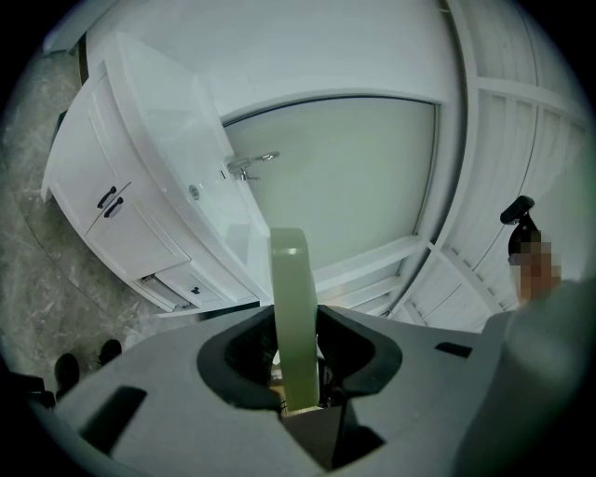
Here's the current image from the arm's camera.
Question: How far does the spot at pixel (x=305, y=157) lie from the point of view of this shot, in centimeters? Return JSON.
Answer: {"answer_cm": 85.7}

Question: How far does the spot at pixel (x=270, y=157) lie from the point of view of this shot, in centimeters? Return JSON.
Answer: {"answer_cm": 52.3}

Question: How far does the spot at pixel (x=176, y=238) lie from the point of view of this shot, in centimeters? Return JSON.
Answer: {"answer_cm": 33.0}

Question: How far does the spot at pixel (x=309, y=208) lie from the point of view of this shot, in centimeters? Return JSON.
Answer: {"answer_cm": 110.6}

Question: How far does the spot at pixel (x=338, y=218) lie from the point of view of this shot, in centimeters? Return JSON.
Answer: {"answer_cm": 123.8}

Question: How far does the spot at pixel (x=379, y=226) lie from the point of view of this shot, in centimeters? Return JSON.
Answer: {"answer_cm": 143.6}

